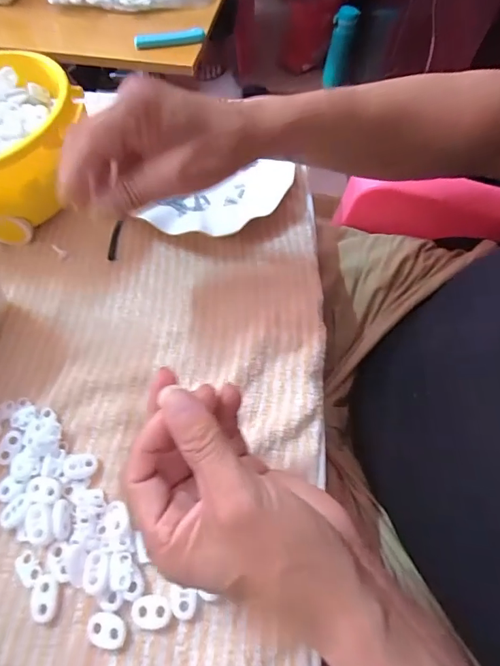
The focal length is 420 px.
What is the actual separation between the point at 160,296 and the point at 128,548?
18.1 cm

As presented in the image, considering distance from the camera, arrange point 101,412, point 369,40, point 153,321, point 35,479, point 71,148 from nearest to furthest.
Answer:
point 71,148 → point 35,479 → point 101,412 → point 153,321 → point 369,40

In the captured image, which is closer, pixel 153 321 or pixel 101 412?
pixel 101 412

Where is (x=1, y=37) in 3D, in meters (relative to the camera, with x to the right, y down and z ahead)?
(-0.362, -0.429, 0.516)

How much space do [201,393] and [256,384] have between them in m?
0.10

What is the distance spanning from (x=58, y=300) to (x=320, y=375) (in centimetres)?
22.5

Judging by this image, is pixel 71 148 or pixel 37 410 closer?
pixel 71 148

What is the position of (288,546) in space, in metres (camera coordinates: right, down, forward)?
(0.014, 0.090, 0.204)

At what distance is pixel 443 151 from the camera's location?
0.34 metres

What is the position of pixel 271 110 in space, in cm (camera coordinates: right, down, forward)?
(1.4, -14.9, 26.5)

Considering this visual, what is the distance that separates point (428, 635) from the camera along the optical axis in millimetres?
237

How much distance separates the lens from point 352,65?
4.210 feet

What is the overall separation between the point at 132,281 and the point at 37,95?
205 mm

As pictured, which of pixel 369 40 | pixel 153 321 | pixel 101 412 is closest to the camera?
pixel 101 412

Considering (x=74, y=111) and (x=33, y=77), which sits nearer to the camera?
(x=74, y=111)

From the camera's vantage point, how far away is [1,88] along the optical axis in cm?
33.8

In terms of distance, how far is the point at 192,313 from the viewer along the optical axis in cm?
35.3

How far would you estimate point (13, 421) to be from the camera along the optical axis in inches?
11.68

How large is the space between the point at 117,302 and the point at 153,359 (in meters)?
0.06

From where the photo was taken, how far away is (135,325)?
0.35 meters

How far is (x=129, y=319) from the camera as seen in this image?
0.35m

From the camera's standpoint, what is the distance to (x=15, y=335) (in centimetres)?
34.0

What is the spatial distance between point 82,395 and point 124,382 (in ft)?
0.10
